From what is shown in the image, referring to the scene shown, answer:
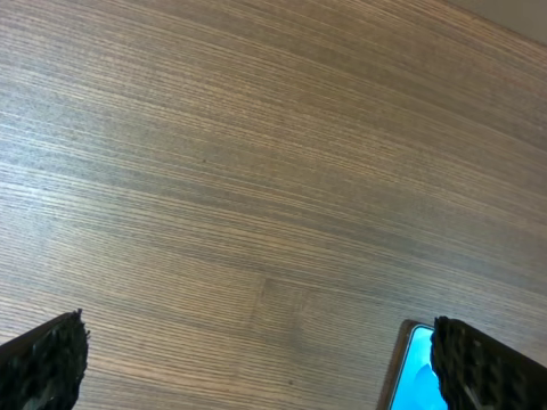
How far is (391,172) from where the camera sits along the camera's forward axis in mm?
326

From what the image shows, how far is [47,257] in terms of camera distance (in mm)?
266

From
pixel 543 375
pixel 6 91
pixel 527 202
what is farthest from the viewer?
pixel 527 202

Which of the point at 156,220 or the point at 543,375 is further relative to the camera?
the point at 156,220

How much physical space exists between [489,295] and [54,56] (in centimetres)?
41.9

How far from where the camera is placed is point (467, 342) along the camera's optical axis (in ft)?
0.277

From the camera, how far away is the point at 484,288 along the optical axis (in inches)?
13.41

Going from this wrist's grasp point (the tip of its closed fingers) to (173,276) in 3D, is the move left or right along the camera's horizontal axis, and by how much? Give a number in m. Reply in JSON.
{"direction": "left", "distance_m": 0.074}

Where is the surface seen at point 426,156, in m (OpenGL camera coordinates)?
(0.138, 0.044, -0.334)

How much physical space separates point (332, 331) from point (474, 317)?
0.450 feet

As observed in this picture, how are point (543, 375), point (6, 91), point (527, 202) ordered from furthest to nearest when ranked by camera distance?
point (527, 202) → point (6, 91) → point (543, 375)

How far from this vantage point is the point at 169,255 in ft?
0.933

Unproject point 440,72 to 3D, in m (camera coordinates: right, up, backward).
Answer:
(0.153, 0.122, -0.340)

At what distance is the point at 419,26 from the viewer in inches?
13.31

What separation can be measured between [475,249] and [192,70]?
11.62 inches

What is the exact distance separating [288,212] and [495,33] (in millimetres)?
267

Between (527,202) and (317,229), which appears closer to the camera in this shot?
(317,229)

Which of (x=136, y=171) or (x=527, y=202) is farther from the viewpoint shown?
(x=527, y=202)

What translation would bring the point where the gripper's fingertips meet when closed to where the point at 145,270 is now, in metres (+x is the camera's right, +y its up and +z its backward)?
(-0.095, -0.016, -0.185)

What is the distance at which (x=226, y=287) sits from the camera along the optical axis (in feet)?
0.958

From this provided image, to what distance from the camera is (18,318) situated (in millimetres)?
261

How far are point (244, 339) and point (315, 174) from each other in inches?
5.75

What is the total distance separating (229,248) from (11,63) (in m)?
0.213

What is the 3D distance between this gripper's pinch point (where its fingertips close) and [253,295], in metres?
0.205

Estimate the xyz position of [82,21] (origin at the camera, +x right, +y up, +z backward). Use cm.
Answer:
(-14.7, 14.1, -27.9)

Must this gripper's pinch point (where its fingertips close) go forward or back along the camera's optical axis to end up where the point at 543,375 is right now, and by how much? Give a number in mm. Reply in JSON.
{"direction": "back", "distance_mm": 29}

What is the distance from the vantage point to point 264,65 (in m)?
0.307
